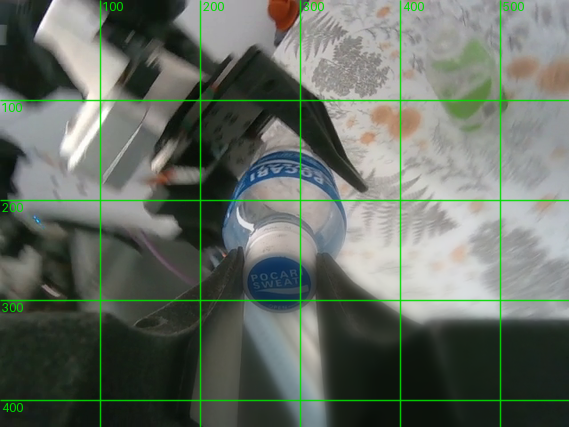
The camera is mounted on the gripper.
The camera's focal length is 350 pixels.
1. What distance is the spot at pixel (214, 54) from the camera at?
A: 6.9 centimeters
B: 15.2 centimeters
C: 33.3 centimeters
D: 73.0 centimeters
D
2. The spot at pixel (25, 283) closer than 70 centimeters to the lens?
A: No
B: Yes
A
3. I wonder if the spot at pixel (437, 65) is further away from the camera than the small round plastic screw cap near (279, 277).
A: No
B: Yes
B
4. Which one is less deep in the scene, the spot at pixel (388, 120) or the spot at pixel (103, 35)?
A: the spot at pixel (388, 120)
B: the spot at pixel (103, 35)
B
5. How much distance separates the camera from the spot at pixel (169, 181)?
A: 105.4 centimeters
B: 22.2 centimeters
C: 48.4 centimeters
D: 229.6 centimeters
B
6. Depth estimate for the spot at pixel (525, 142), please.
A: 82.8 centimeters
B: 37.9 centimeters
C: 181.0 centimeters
B
